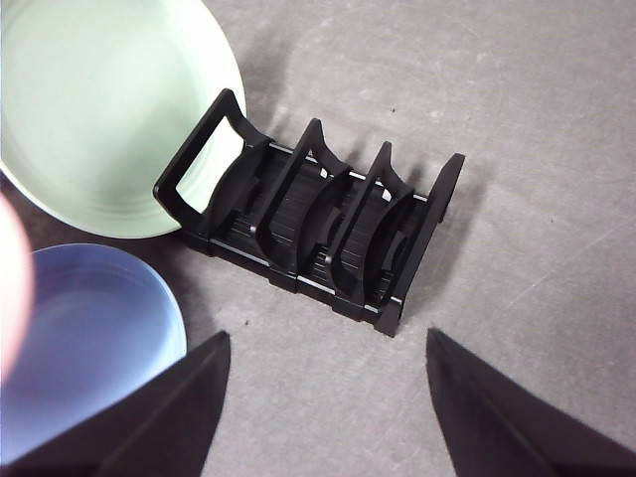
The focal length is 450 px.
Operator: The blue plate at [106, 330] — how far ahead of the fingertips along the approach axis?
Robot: 0.196 m
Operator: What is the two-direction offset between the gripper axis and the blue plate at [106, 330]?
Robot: 0.171 m left, 0.122 m down
